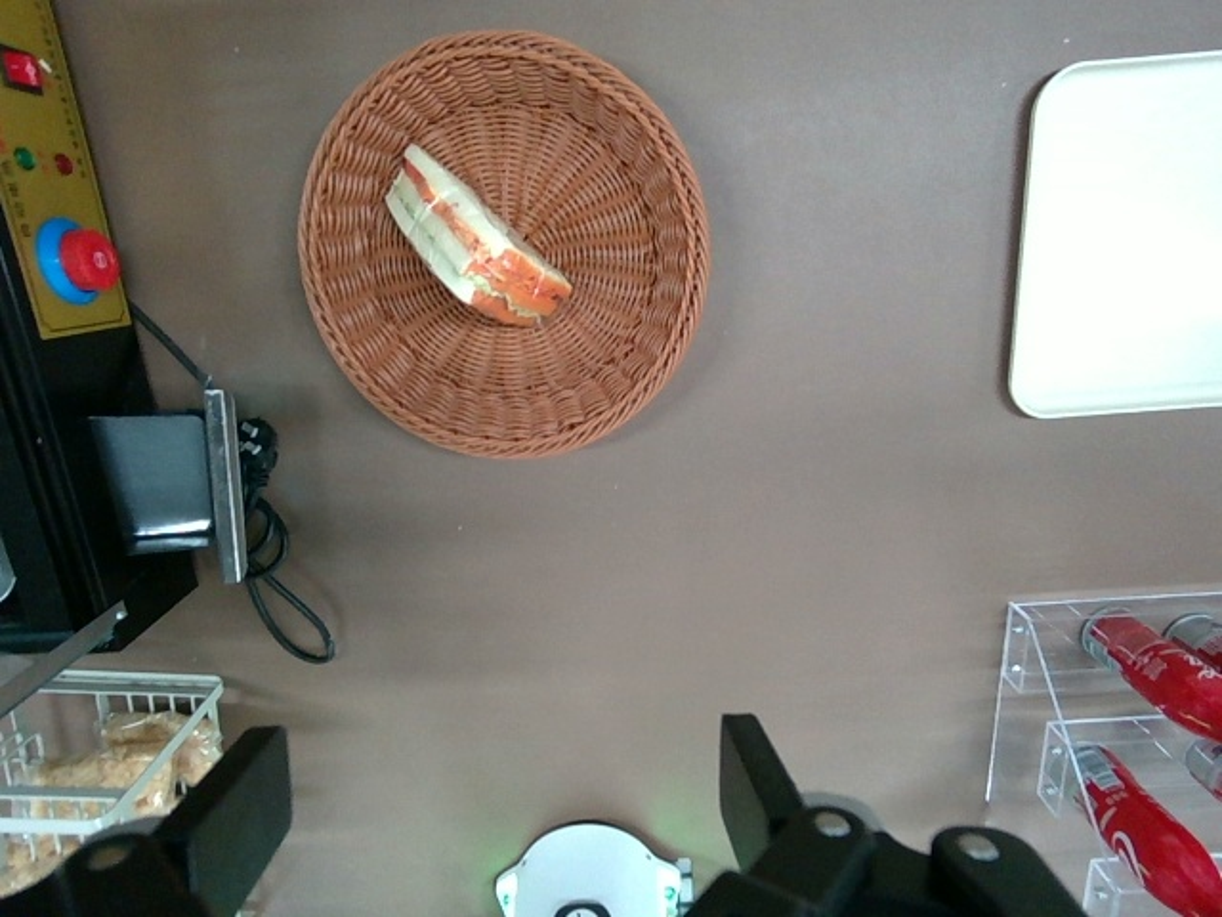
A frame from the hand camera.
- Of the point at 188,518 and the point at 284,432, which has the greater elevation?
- The point at 188,518.
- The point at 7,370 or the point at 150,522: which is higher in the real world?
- The point at 7,370.
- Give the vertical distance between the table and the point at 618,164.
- 0.6 inches.
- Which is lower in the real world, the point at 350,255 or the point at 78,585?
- The point at 350,255.
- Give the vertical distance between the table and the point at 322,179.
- 2.3 inches.
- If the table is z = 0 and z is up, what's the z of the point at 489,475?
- 0.0 inches.
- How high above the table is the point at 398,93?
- 1.8 inches.
